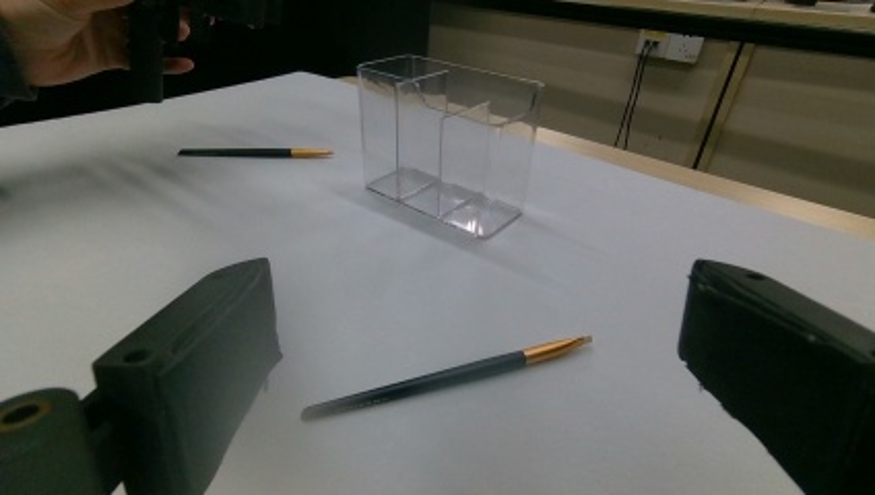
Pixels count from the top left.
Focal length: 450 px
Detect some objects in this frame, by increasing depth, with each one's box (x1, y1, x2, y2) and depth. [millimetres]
clear plastic organizer: [357, 56, 545, 237], 301 mm
white power outlet: [636, 31, 704, 64], 1271 mm

